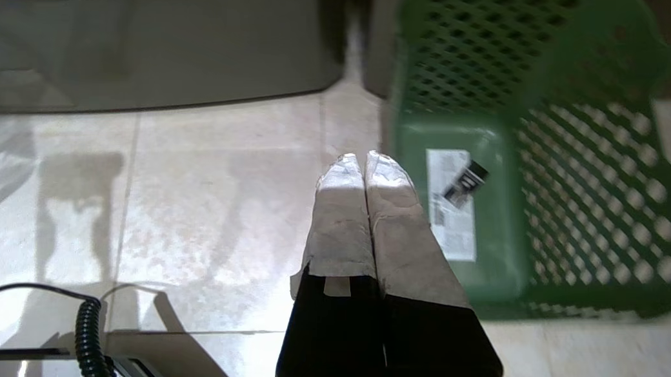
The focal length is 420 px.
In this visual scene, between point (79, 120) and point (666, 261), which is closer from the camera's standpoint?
point (666, 261)

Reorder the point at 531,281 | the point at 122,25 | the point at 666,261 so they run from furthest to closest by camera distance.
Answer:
the point at 531,281 → the point at 122,25 → the point at 666,261

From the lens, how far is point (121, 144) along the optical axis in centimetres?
71.8

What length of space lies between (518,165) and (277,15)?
1.454 ft

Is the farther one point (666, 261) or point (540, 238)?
point (540, 238)

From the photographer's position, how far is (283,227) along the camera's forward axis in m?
0.68

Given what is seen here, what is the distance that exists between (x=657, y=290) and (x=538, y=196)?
0.25 metres

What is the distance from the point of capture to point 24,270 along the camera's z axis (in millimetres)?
650

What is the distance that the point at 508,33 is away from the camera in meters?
0.54

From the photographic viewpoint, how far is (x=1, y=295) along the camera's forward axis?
638 millimetres

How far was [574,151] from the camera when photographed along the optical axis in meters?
0.55

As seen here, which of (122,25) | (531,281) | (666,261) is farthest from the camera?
(531,281)

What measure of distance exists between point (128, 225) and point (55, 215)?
5.01 inches

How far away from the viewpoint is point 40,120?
0.73 metres

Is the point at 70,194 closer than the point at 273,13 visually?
No

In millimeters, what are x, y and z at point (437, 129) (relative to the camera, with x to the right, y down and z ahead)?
(176, -104, 724)

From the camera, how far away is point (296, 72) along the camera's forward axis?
2.209 feet

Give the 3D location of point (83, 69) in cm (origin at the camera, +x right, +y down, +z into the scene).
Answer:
(-37.5, -17.7, 60.7)

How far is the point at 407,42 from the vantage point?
536mm

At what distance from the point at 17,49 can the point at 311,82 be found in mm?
425

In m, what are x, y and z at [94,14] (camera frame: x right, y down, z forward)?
(-0.300, -0.217, 0.507)

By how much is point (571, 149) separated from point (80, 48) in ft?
2.23

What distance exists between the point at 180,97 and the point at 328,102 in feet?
0.83
